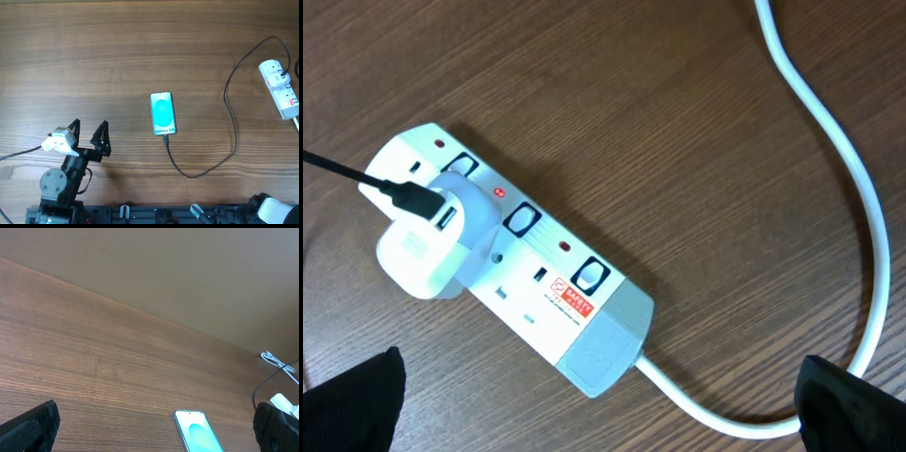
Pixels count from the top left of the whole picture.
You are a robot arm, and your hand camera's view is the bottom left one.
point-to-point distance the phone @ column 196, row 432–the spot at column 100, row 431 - 16 cm
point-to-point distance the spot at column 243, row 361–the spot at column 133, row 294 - 46 cm
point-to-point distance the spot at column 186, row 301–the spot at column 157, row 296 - 10 cm
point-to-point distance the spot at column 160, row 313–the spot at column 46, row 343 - 40 cm
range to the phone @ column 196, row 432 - 33 cm
